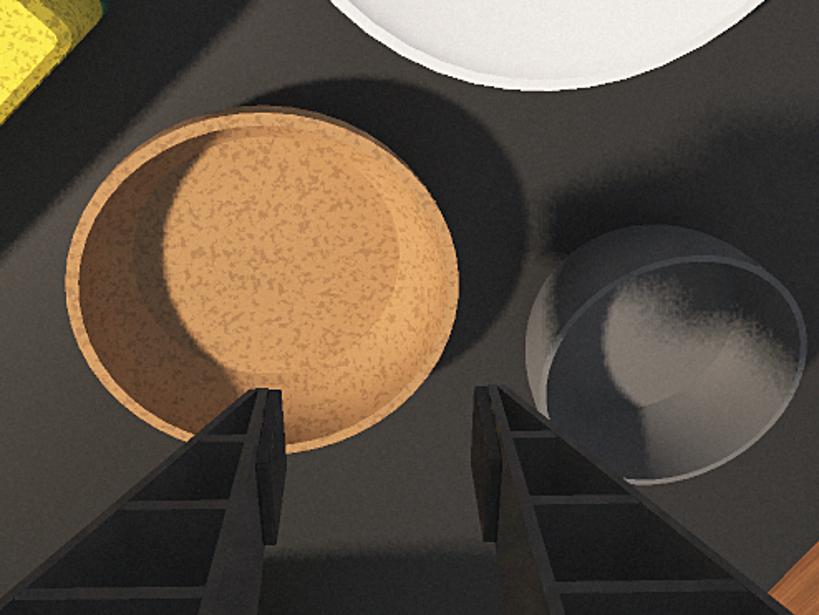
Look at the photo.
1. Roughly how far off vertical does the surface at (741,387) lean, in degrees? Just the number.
8
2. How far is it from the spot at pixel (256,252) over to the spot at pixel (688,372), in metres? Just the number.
0.125
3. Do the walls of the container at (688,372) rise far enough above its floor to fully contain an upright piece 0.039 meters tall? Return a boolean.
False
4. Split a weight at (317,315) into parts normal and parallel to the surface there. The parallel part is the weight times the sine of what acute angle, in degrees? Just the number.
0
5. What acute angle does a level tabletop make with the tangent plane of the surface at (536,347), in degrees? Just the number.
86
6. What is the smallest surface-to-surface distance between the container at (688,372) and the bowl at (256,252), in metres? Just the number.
0.024
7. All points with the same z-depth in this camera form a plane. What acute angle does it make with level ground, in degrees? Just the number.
31
